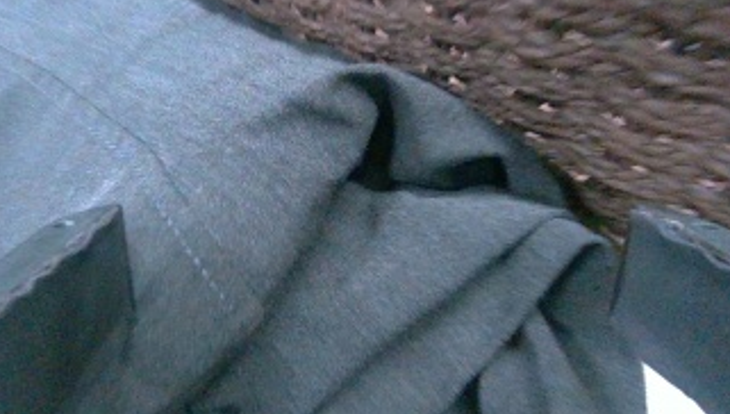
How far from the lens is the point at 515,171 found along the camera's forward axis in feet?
0.546

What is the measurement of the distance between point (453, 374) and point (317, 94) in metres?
0.090

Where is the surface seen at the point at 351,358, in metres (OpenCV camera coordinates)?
(-0.003, 0.033, 0.109)

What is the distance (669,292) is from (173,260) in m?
0.097

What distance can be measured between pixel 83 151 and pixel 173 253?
64mm

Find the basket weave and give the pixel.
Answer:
(576, 44)

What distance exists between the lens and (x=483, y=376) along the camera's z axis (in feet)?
0.413

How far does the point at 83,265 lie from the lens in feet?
0.235

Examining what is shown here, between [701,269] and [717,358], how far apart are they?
0.013m

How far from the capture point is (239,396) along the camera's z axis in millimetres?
105

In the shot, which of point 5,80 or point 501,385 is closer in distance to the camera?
point 501,385

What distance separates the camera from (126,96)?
6.48 inches

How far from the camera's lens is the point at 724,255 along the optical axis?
2.95 inches

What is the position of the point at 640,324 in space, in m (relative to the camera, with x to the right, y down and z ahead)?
(0.046, 0.020, 0.087)

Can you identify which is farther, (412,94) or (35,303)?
(412,94)

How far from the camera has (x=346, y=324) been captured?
0.115 m

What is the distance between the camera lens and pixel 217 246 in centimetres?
11.9
